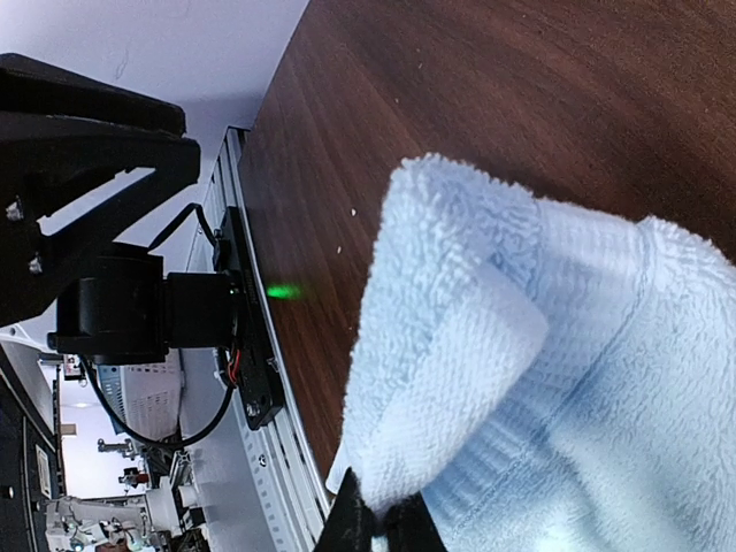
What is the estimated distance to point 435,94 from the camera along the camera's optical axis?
150 millimetres

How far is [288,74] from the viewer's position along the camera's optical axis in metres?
0.280

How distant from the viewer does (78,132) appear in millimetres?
79

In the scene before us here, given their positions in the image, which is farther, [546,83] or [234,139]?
[234,139]

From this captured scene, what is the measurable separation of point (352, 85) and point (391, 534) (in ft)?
0.683

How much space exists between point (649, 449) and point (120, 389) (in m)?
0.688

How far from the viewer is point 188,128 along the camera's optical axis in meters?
0.390

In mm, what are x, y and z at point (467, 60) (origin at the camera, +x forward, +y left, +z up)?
(135, -37, 84)

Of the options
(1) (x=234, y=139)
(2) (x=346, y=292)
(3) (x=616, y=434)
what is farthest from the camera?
(1) (x=234, y=139)

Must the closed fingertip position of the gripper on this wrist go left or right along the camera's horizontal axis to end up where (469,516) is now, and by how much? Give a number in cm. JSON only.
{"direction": "right", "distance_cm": 3.0}

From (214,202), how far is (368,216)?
0.313 metres

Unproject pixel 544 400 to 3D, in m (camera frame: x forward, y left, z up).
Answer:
(0.097, -0.047, -0.035)

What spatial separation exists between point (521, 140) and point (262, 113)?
0.269 m

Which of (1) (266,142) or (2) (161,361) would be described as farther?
(1) (266,142)

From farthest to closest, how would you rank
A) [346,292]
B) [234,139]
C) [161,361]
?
[234,139]
[161,361]
[346,292]

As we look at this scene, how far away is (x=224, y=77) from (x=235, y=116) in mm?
53

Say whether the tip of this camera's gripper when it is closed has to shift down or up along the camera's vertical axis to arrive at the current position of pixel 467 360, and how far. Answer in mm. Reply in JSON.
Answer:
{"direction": "up", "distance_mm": 38}

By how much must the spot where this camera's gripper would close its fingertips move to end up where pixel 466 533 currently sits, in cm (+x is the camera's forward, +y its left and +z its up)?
(1.7, -2.9, -3.3)

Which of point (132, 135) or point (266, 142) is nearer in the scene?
point (132, 135)

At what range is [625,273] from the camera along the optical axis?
0.081 metres

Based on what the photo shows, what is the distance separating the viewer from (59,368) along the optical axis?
246.7 centimetres

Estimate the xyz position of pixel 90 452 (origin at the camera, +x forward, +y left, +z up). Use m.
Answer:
(2.220, 2.174, -1.370)

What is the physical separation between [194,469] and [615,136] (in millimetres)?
725

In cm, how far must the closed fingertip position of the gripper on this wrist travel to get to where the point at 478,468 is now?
3.3

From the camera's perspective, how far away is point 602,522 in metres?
0.081

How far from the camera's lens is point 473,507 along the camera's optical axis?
10.7cm

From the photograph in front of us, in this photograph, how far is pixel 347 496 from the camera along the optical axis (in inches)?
2.95
